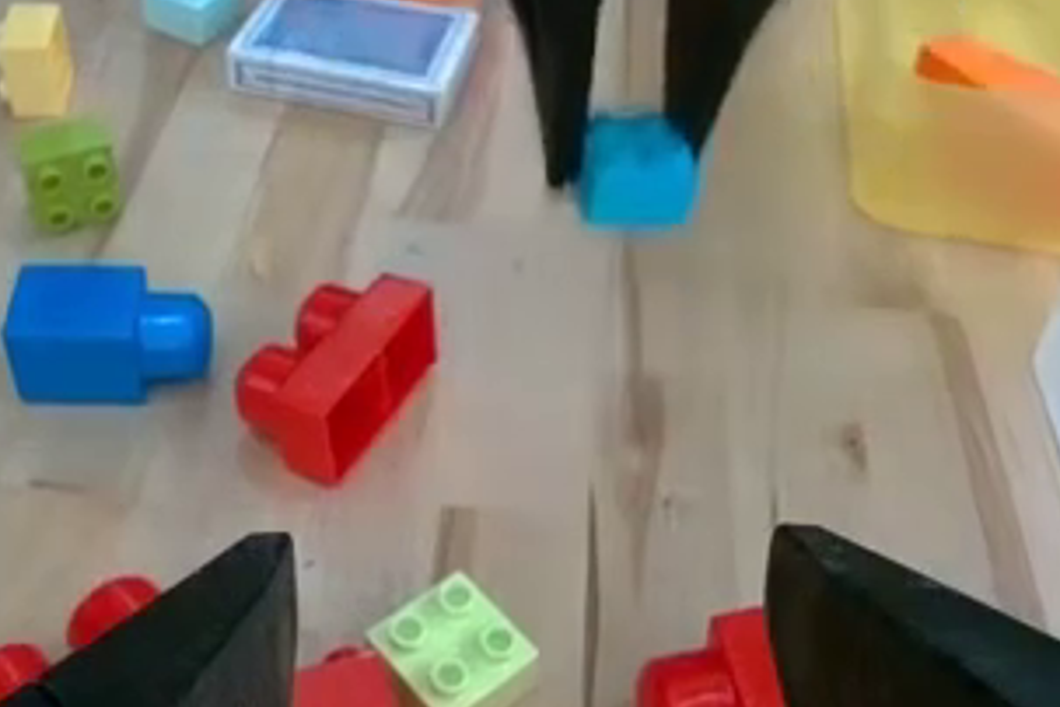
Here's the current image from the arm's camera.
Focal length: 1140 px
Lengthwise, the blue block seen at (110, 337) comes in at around 60 millimetres.
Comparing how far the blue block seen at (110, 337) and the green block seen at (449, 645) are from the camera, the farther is the blue block.
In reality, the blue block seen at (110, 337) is 42 millimetres wide.
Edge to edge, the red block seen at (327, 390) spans 40 millimetres.
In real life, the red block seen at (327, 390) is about 67 millimetres long.
